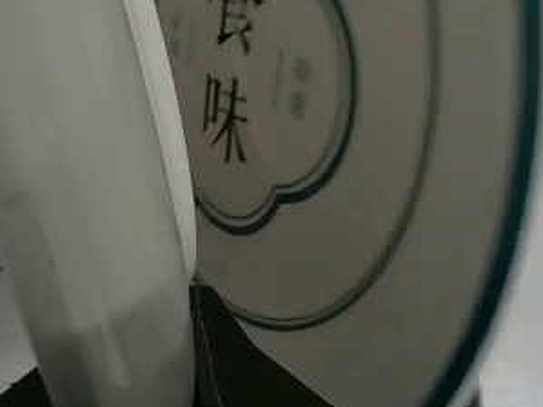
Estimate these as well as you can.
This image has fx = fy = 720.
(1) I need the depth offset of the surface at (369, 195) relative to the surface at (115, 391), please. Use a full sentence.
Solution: The distance from the camera to the surface at (369, 195) exceeds that to the surface at (115, 391) by 6.8 cm.
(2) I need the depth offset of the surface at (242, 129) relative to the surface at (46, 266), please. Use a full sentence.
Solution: The distance from the camera to the surface at (242, 129) exceeds that to the surface at (46, 266) by 11.1 cm.
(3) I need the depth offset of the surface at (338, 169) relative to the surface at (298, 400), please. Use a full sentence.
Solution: The distance from the camera to the surface at (338, 169) exceeds that to the surface at (298, 400) by 6.5 cm.
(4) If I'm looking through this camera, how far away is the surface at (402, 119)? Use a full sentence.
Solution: The surface at (402, 119) lies at roughly 13.5 cm from the camera.
